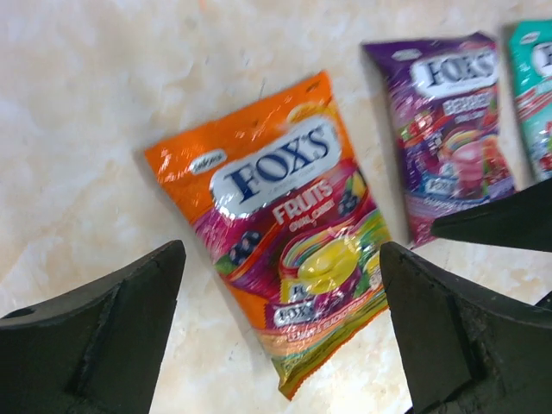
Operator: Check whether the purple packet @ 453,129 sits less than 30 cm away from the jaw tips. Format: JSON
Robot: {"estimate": true}
